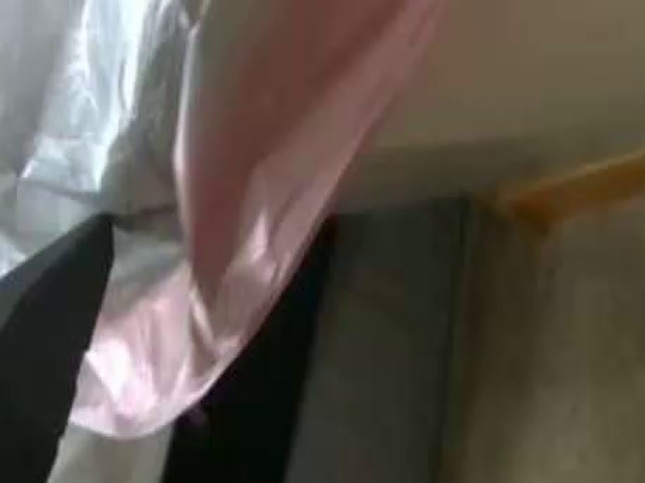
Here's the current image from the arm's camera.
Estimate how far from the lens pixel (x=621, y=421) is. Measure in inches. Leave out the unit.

22.6

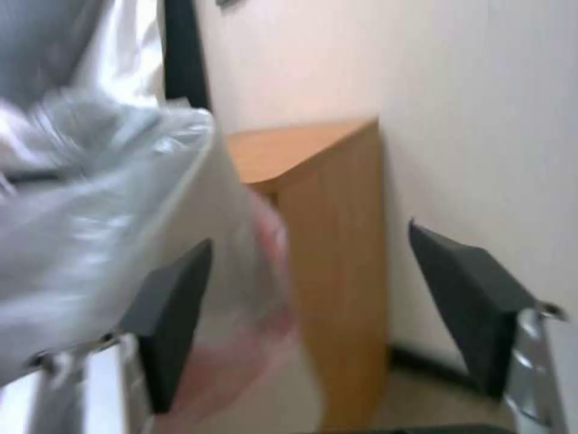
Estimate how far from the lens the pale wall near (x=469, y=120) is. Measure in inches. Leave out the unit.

18.9

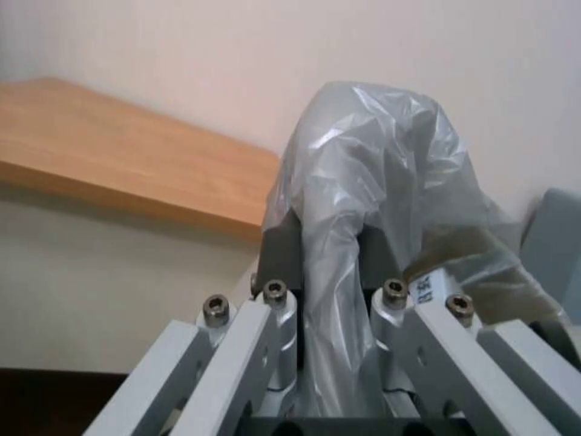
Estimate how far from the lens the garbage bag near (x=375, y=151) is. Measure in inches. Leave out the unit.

4.6

